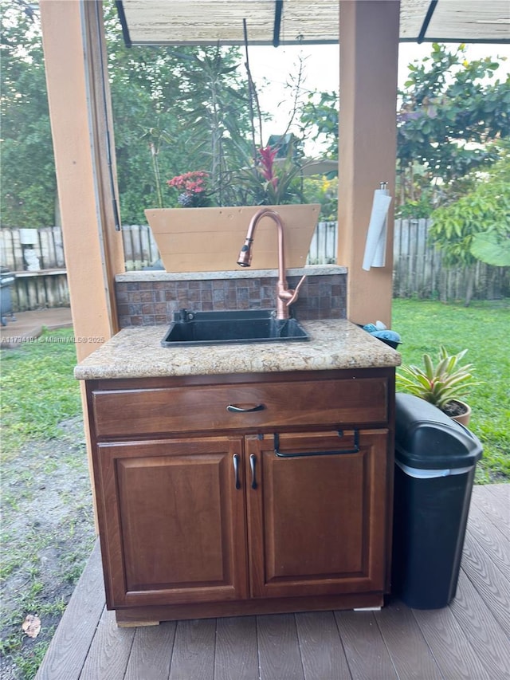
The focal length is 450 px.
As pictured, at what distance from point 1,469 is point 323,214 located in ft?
7.36

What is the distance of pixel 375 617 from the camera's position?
1.43 m

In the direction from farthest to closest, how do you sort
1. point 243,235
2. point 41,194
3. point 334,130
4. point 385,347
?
point 41,194
point 334,130
point 243,235
point 385,347

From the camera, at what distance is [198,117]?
2.00 m

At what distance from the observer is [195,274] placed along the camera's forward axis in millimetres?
1784

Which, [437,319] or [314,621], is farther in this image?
[437,319]

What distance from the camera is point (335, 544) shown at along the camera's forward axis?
1.36 meters

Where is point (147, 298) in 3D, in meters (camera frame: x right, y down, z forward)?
(-0.43, -0.17, 1.79)

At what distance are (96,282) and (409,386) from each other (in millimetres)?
1443

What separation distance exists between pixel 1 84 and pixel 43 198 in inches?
34.6

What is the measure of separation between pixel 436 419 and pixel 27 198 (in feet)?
11.6

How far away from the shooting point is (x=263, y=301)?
5.96ft

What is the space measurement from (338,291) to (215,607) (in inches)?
47.6

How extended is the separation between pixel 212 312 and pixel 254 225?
0.38m

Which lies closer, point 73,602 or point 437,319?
point 73,602

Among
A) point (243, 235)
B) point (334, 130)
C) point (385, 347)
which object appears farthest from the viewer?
point (334, 130)

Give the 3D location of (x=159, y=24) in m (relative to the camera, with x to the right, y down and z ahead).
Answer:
(-0.40, -1.32, 1.88)

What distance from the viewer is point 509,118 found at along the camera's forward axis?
11.3 ft

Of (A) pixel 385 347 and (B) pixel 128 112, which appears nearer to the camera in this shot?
(A) pixel 385 347

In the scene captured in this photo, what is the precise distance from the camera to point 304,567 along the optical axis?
136 cm

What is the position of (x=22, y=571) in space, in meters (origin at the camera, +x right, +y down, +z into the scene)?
(-0.91, 0.90, 1.75)

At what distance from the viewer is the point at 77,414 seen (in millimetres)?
3166

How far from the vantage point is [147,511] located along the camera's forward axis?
130 cm
